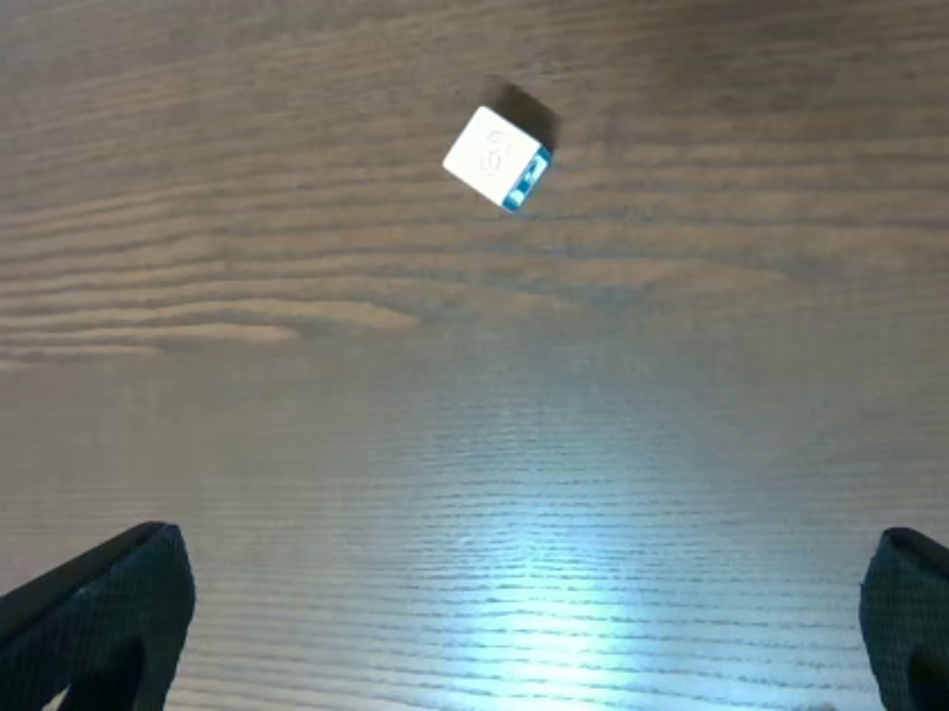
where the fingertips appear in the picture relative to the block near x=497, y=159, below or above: below
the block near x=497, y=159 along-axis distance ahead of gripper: 22 centimeters
